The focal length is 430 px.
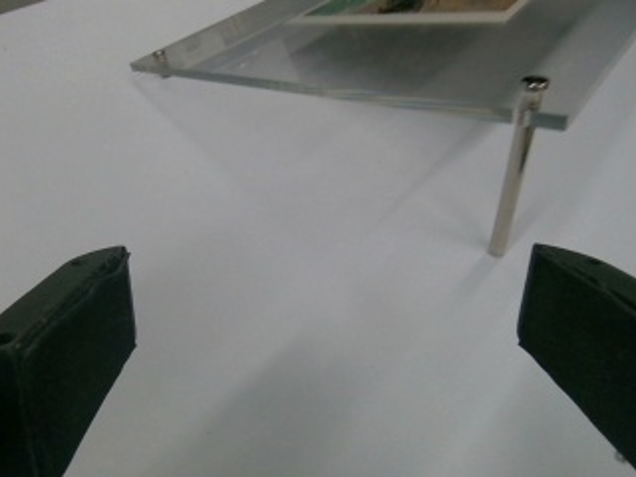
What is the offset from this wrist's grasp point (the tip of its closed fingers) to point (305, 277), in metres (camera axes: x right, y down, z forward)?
(-0.005, 0.009, 0.054)

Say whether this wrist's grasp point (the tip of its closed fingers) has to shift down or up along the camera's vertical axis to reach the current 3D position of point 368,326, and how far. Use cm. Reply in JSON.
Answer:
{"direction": "down", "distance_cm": 2.5}

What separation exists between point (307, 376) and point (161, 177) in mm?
120

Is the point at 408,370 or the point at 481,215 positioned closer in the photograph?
the point at 408,370

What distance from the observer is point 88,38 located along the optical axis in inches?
11.69

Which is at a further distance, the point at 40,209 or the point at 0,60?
the point at 0,60

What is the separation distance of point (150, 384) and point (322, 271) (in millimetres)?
75

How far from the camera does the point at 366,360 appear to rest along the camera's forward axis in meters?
0.146

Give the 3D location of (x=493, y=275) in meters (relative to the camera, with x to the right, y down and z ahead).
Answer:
(0.067, 0.014, 0.171)

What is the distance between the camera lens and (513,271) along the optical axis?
6.79 inches

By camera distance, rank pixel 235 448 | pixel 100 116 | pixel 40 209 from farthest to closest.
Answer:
pixel 100 116 → pixel 40 209 → pixel 235 448

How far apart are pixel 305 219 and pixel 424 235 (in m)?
0.050

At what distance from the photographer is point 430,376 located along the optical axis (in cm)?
14.4

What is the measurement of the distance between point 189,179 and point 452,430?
150 millimetres

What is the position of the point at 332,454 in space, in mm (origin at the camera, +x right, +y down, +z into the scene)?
(4, 63, 127)

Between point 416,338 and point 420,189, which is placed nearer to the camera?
point 416,338

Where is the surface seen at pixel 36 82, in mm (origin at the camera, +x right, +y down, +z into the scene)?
(-180, -100, 258)

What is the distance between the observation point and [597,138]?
0.230 meters

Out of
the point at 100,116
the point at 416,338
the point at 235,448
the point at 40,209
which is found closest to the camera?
the point at 235,448

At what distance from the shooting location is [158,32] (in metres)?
0.302

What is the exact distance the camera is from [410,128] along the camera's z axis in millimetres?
233

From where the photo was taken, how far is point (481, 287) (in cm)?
16.7

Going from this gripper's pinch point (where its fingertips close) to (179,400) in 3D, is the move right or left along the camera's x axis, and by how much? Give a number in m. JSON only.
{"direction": "left", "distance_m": 0.044}

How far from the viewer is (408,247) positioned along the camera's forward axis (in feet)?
0.587

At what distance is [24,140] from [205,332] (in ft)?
0.538

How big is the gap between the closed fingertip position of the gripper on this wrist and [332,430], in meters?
0.055

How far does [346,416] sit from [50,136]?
8.30 inches
